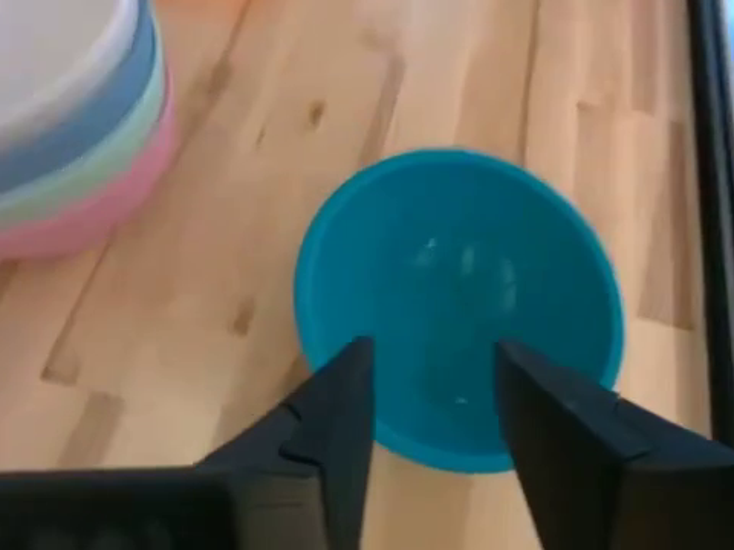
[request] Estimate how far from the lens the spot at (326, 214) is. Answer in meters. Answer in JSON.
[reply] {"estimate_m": 0.228}
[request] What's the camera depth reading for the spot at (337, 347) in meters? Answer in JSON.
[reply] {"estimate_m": 0.217}
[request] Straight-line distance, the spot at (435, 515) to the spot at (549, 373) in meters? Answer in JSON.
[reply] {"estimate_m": 0.190}
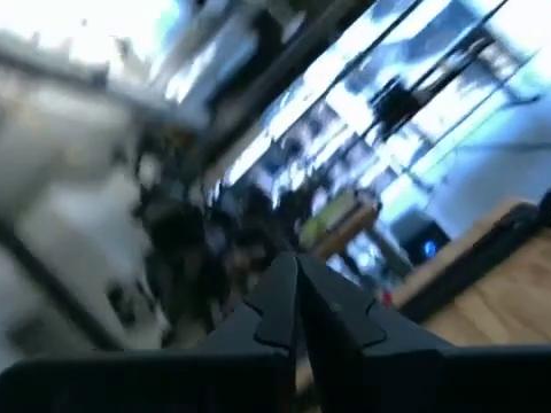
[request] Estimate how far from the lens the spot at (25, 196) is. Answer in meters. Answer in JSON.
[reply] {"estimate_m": 2.976}
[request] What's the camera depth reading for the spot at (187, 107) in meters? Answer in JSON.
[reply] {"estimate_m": 3.672}
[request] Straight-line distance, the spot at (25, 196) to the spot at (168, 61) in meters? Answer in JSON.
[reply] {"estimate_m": 1.705}
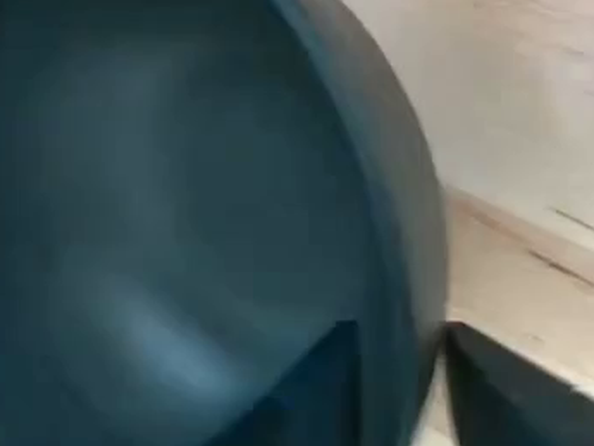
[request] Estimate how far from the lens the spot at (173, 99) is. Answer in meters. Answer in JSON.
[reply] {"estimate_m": 0.150}
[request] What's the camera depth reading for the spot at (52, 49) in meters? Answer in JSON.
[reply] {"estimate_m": 0.143}
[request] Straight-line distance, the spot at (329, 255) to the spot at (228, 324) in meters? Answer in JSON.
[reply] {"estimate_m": 0.039}
